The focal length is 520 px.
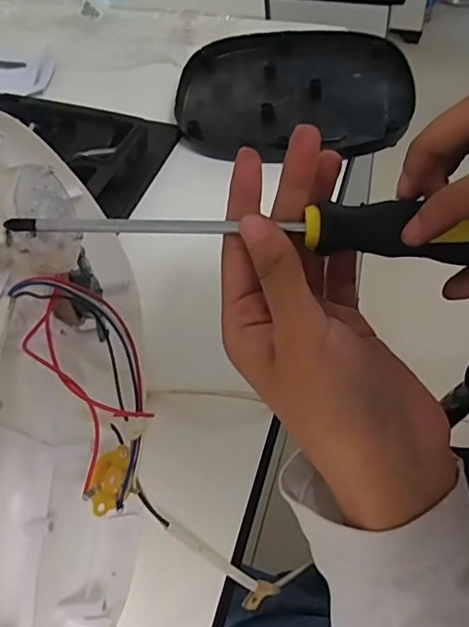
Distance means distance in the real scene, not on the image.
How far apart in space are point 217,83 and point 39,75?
0.202m

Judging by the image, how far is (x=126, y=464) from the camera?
263 millimetres

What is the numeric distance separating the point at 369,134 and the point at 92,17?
36.4 cm

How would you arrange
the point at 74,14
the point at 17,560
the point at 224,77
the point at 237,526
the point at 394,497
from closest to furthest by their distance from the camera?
the point at 394,497 → the point at 17,560 → the point at 237,526 → the point at 224,77 → the point at 74,14

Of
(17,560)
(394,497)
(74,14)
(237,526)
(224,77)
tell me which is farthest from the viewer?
(74,14)

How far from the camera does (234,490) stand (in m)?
0.308

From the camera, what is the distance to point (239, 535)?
29.7 centimetres

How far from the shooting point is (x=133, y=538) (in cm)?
30.0

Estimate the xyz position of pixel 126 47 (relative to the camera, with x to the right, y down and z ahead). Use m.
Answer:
(-0.119, -0.296, 0.564)

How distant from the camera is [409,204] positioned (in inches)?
8.15

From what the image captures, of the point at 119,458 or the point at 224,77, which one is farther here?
the point at 224,77

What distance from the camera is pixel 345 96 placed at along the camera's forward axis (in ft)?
1.606

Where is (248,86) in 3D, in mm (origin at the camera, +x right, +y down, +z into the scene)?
(15, -229, 506)

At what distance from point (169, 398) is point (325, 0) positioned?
56.2 centimetres

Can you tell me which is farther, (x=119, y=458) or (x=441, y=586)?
(x=119, y=458)

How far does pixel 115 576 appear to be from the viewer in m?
0.285

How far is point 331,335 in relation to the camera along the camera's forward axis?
0.593 feet

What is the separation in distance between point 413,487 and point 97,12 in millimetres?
607

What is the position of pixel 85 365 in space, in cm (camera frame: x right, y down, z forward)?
(-8.8, 3.1, 32.2)

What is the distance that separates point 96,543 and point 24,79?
49.3cm

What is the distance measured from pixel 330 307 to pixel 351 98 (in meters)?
0.337

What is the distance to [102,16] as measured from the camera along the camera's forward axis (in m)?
0.580

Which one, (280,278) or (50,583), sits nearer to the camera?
(280,278)
